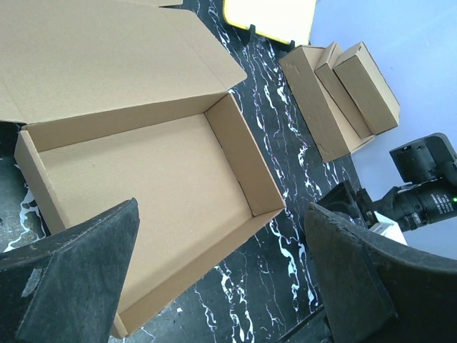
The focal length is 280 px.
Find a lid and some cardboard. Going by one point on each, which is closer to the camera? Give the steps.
Lid: pixel (80, 57), depth ≈ 28.2 cm
Cardboard: pixel (355, 68), depth ≈ 56.2 cm
Comparison: 28.2 < 56.2
Closer to the camera: lid
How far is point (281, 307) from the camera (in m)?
0.415
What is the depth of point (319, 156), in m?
0.629
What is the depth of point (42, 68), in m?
0.252
